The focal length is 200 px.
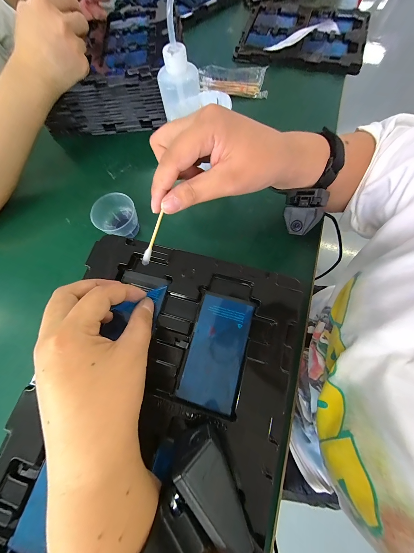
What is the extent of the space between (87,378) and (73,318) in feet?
0.12

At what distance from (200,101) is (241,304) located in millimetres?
310

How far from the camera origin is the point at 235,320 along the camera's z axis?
0.19 metres

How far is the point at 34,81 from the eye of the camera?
28.6cm

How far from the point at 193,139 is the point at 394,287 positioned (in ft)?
0.67

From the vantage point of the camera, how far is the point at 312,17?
1.538 feet

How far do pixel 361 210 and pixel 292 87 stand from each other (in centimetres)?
39.8

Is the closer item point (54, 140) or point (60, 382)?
point (60, 382)

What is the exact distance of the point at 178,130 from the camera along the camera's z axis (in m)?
0.16

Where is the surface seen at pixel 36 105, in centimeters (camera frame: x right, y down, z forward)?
(-25.9, -26.0, 30.3)

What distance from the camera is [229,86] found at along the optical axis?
40.9cm

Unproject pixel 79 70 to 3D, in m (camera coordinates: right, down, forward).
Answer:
(-0.194, -0.314, 0.305)

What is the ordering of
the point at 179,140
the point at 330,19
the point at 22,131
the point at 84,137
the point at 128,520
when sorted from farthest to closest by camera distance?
the point at 330,19 → the point at 84,137 → the point at 22,131 → the point at 179,140 → the point at 128,520

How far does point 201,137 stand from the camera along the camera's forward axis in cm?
14.5

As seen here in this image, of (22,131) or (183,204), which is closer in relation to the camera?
(183,204)

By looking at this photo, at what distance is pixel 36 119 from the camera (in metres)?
0.31

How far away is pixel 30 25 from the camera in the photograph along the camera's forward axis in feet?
0.83

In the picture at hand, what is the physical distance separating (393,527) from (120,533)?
16.4 cm

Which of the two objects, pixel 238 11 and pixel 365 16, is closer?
pixel 365 16

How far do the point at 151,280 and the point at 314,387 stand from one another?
26.0cm

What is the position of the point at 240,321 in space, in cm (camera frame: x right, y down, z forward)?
(3.1, 4.2, 18.6)

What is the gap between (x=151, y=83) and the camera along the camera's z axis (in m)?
0.33

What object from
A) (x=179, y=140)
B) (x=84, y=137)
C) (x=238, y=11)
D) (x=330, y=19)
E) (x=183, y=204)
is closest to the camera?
(x=179, y=140)
